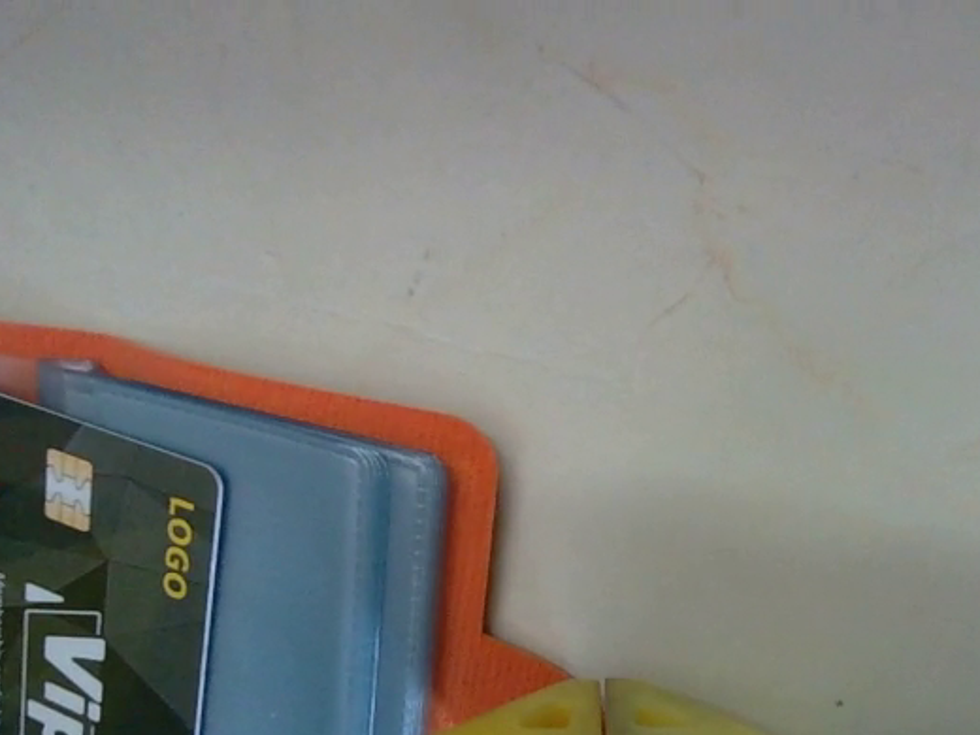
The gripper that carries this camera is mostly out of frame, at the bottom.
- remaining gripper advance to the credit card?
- approximately 0.02 m
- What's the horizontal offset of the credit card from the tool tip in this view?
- left by 0.07 m
